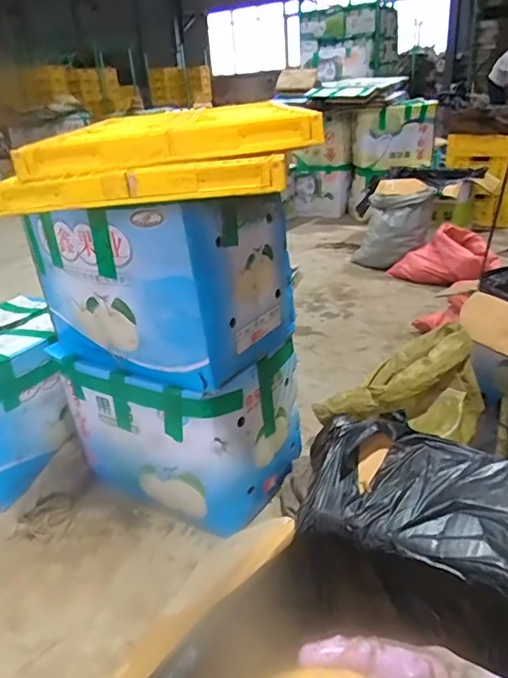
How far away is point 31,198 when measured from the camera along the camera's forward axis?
2.204ft

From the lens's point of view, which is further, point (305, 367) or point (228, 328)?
point (305, 367)

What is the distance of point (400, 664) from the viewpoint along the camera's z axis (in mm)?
317

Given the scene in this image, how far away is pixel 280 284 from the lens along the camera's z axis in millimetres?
1042

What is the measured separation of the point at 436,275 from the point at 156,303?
189.7 cm

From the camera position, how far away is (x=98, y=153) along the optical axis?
66.5 cm

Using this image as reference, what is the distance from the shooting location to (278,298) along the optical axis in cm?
104.1

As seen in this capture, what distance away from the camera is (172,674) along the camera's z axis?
18.02 inches

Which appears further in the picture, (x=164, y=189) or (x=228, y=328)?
(x=228, y=328)

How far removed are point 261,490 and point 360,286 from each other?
5.317 feet

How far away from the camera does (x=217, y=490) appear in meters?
1.044

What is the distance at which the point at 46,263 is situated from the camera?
994 millimetres

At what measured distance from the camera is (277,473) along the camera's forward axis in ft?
3.767

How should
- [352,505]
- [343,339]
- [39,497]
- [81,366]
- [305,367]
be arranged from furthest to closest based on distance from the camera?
[343,339] > [305,367] > [39,497] > [81,366] > [352,505]

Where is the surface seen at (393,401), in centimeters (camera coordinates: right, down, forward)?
(30.7, 13.7, 112.0)

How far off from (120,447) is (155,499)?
13.9 cm

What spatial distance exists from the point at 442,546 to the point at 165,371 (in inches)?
22.39

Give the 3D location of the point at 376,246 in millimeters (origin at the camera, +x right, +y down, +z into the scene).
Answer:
(656, -494, 2720)

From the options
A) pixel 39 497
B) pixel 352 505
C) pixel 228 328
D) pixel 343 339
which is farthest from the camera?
pixel 343 339

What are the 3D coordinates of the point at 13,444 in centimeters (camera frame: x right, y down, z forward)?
(-56.7, 24.8, 119.9)

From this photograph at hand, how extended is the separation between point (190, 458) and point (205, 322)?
313mm

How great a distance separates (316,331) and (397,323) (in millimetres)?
336

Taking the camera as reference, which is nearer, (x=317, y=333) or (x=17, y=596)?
(x=17, y=596)
